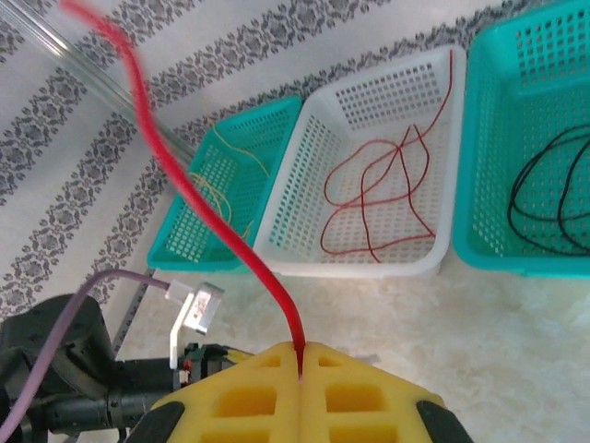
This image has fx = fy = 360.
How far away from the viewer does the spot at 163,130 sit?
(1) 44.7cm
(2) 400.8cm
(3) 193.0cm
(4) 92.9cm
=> 4
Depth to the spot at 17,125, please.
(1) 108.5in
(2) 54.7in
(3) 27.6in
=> 3
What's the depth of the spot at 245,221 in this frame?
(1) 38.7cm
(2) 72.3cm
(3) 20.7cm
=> 2
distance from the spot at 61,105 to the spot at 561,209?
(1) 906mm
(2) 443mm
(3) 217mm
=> 1
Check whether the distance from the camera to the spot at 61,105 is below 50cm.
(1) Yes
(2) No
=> 2
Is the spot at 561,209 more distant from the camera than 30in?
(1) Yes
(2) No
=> 2
